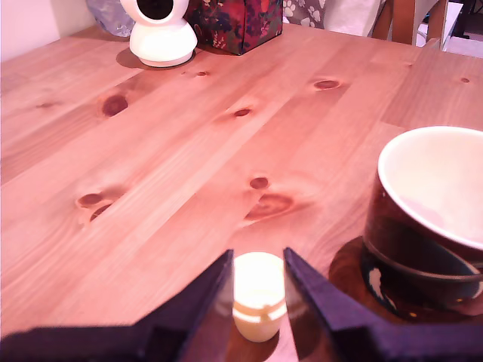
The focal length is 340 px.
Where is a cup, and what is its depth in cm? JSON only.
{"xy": [259, 305], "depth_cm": 15.0}
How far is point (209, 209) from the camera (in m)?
0.251
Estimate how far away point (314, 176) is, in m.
0.273
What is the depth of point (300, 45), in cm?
46.4
